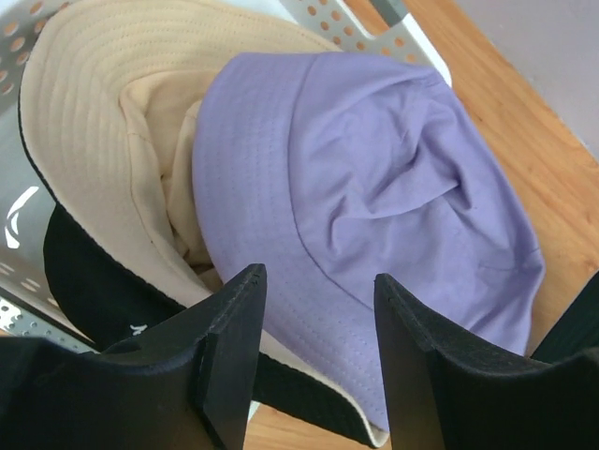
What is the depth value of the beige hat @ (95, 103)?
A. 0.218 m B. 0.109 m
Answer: A
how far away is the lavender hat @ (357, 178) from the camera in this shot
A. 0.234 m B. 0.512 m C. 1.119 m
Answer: A
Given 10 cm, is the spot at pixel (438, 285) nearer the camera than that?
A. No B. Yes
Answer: A
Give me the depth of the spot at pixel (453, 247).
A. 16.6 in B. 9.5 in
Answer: B
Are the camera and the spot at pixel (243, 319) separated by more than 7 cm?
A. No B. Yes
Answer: B
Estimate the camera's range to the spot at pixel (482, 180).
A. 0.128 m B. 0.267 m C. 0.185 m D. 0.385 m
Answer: B
